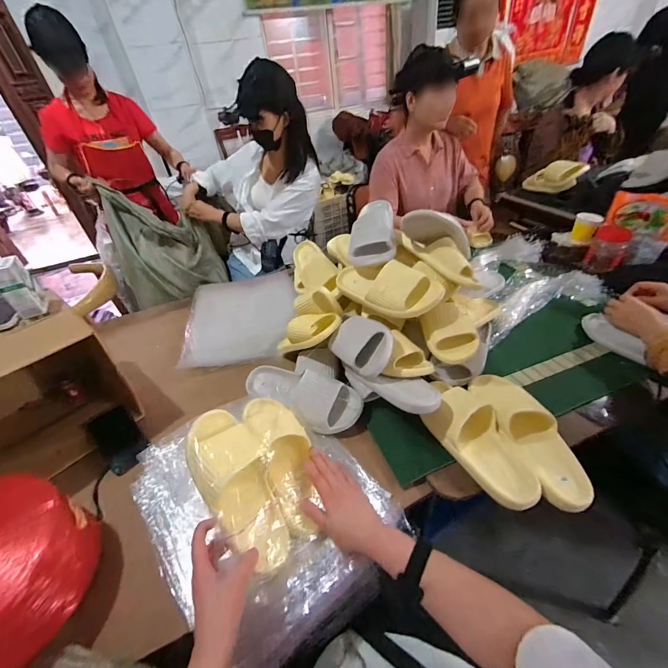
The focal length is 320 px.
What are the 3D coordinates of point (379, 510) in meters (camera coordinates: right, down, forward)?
(0.076, 0.295, 0.529)

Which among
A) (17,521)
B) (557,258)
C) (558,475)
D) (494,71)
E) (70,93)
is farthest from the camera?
(494,71)

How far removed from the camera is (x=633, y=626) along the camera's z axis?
34.92 inches

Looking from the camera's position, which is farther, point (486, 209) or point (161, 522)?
point (486, 209)

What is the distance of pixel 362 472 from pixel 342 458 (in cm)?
4.4

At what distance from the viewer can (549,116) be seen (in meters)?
1.79

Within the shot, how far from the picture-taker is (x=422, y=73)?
1233 millimetres

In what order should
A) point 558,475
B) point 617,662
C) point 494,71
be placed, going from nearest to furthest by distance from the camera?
point 558,475, point 617,662, point 494,71

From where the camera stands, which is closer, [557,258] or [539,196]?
[557,258]

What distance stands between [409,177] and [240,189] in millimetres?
746

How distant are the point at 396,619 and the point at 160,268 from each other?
133.1 cm

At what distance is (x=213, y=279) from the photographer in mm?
1385

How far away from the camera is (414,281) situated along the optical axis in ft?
2.16

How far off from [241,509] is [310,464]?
134 millimetres

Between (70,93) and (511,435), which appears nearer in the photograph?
(511,435)

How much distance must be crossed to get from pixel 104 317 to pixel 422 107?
162.8cm

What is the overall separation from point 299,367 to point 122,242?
3.682 feet

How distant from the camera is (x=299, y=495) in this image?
0.53m

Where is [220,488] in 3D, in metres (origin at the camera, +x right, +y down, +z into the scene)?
(-0.164, 0.224, 0.459)

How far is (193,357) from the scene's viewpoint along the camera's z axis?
848 millimetres

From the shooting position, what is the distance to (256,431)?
1.778 feet

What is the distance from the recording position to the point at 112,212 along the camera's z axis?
139.8cm

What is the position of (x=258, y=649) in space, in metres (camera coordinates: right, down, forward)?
(-0.099, 0.414, 0.416)
